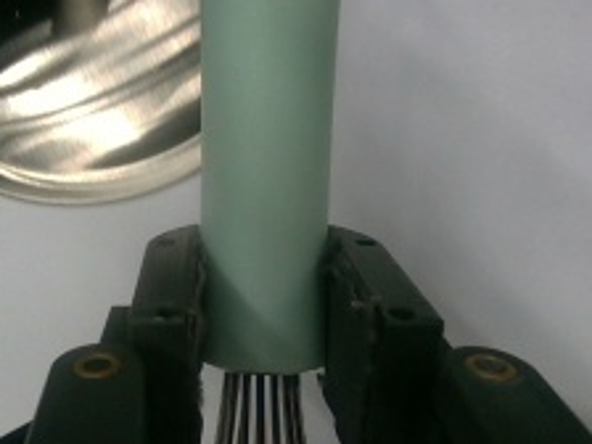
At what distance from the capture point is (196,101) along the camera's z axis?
0.179 meters

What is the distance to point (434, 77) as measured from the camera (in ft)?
0.630

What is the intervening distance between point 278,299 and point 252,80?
0.113 ft

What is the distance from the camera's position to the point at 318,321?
0.097 metres

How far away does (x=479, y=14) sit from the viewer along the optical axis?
0.660ft

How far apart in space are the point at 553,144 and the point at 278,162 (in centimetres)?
12.5

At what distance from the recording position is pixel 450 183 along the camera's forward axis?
180mm

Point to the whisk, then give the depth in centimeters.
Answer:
[265,159], 8.9 centimeters

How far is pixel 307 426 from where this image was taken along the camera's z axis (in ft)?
0.490

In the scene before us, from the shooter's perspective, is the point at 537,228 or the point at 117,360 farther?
the point at 537,228

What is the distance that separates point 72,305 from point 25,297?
0.015 metres

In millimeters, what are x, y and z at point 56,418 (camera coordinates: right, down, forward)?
(-25, 21, 57)

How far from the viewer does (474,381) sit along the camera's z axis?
71mm

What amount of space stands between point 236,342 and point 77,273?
0.292ft

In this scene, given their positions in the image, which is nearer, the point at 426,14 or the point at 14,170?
the point at 14,170

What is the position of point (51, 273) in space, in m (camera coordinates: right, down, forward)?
(-0.073, 0.015, 0.163)

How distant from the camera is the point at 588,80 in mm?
194

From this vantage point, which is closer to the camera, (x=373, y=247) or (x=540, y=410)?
(x=540, y=410)
